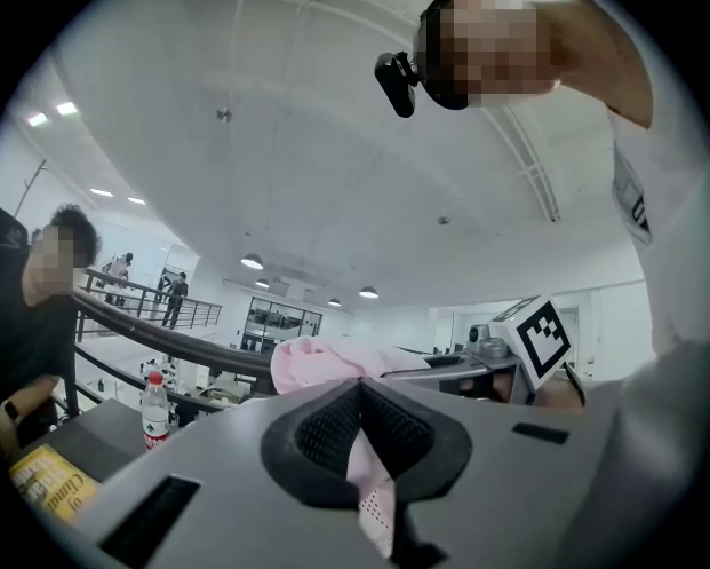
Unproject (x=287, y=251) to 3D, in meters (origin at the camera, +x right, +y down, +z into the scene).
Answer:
(-1.931, -0.959, 4.728)

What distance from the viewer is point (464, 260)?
130.66 inches

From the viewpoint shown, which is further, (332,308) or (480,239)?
(332,308)

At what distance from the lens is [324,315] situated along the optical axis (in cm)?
652.7

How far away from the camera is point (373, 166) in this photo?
7.292 feet

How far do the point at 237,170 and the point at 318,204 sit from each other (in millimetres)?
1597

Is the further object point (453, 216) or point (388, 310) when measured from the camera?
point (388, 310)

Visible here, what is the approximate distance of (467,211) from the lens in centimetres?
253.7

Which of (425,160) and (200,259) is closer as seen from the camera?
(425,160)

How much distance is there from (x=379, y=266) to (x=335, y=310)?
2.882m

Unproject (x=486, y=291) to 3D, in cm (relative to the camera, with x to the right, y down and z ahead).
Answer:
(247.4, 11.7, 280.6)

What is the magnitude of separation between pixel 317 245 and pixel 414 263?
8.421ft

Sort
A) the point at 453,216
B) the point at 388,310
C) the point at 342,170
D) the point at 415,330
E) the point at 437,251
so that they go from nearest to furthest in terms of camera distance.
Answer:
the point at 342,170
the point at 453,216
the point at 437,251
the point at 415,330
the point at 388,310

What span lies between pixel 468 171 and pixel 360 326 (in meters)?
5.719

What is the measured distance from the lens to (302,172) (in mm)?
2434

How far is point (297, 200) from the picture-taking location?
118.24 inches

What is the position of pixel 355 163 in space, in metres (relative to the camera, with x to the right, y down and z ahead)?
(0.003, -1.756, 2.215)

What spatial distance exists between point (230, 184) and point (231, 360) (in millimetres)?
3622

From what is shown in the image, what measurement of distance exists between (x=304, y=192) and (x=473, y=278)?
3620 mm

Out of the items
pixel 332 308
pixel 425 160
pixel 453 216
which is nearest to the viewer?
pixel 425 160

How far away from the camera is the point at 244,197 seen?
291.4cm

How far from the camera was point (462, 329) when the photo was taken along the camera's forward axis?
450.0cm

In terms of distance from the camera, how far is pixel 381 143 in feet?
6.168
